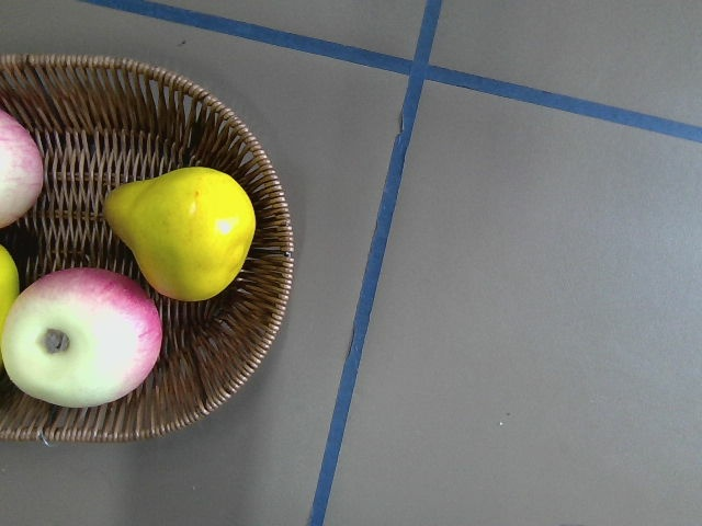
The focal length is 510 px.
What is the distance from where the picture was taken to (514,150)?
1.140 feet

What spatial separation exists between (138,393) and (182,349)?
3.8cm

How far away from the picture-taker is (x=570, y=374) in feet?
1.170

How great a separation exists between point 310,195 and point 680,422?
0.307m

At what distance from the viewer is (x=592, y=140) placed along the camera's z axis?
0.348 m

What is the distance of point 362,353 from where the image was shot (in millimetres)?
354

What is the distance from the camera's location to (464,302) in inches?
13.89

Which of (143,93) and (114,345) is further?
(143,93)

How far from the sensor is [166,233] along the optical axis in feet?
0.878

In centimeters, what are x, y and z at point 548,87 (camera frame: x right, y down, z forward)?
(13.4, -11.9, 34.5)

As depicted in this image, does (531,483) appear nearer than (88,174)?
No

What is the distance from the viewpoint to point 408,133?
0.346 meters

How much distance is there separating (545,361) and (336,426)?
15.4 cm

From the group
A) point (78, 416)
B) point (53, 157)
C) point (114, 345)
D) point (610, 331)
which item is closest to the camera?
point (114, 345)

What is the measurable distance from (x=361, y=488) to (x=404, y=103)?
27.0 centimetres

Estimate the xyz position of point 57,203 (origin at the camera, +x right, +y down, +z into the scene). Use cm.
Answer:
(-19.5, -3.8, 33.5)

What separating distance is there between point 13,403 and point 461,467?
11.72 inches

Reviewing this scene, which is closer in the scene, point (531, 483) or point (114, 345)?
point (114, 345)

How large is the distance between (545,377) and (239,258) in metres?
0.227

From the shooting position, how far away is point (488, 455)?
35.9 cm

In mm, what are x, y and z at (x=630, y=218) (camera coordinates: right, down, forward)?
(192, -30, 351)

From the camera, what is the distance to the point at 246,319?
1.071ft

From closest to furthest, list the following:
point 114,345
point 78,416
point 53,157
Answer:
point 114,345
point 78,416
point 53,157
